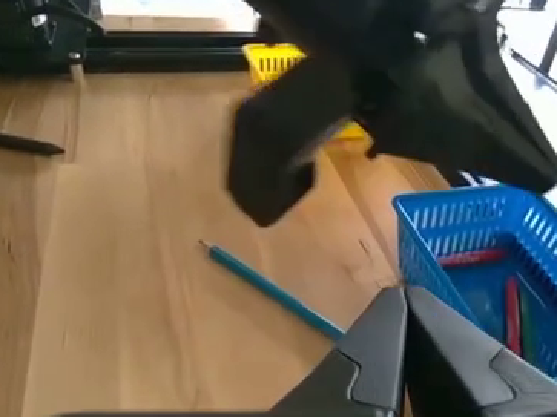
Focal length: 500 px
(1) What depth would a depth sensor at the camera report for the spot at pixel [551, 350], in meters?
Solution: 0.287 metres
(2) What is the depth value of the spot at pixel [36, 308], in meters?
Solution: 0.311 metres
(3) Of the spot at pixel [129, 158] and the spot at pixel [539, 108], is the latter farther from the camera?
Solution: Yes
